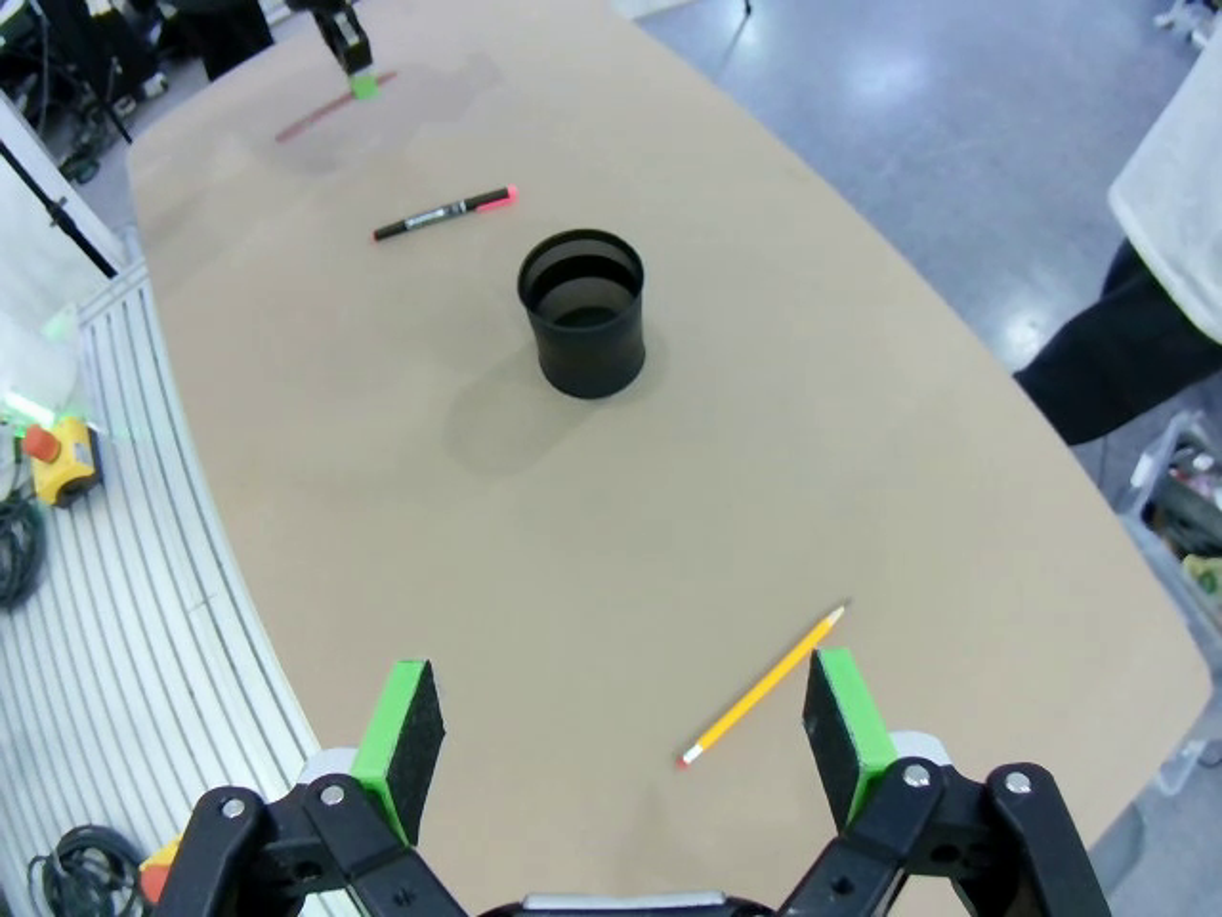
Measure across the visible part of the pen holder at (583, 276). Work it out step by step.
Real size ≈ 12.2 cm
Edge pixels: (579, 230), (583, 398)
Size in pixels = √((583 − 579)² + (398 − 230)²) = 168 px
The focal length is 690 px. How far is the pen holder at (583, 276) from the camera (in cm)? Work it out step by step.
Distance from the camera = focal length × real size / size in pixels = 690 × 12.2 / 168 = 50.1 cm
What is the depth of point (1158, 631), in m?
0.424
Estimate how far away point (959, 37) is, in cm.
203.5
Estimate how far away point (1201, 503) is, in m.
1.142
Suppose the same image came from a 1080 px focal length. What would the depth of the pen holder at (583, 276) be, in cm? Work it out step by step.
Distance from the camera = focal length × real size / size in pixels = 1080 × 12.2 / 168 = 78.4 cm
